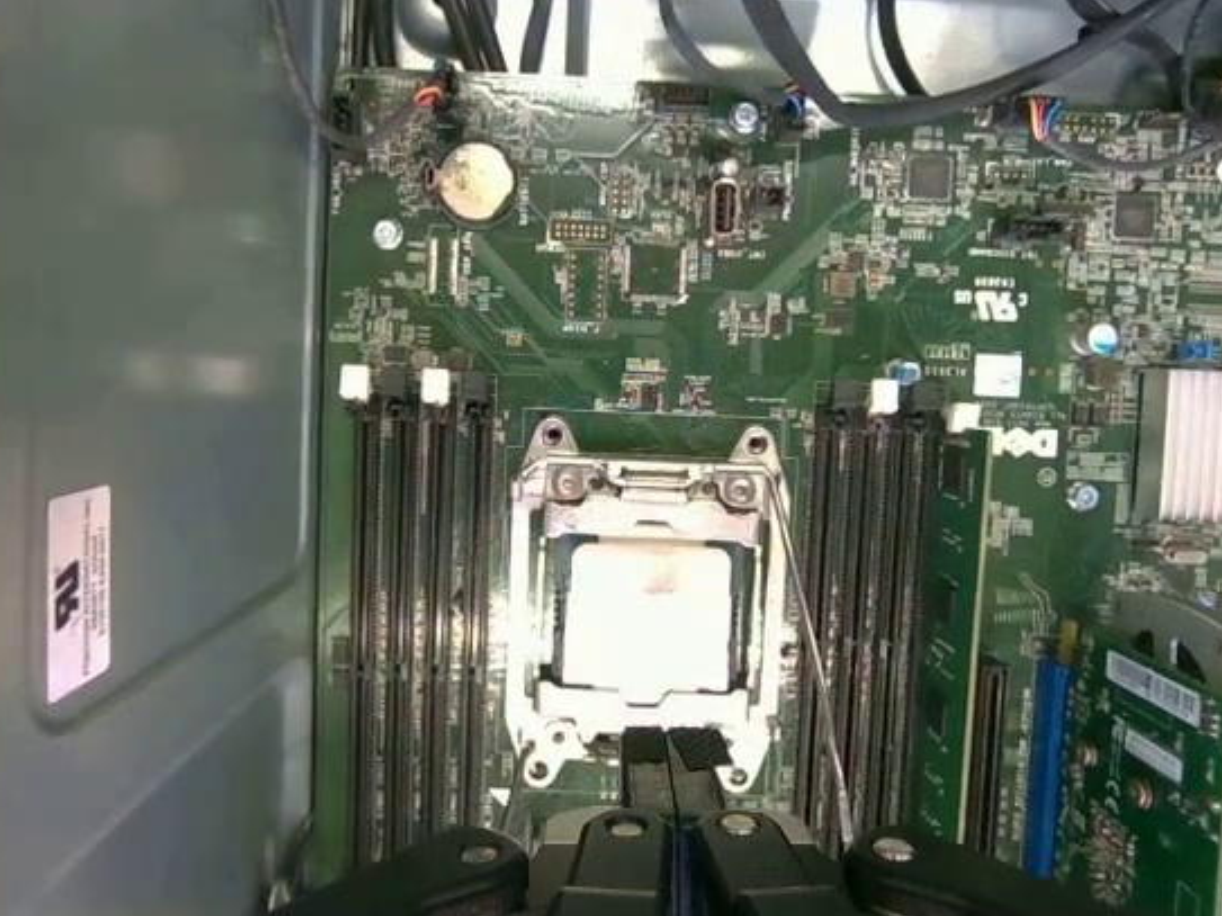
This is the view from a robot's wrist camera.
Input: 6 cm of clearance, enough for the cpu near (653, 617)?
Output: yes
Input: please estimate depth for the cpu near (653, 617)
Reply in plain English.
Output: 24.2 cm, roughly.
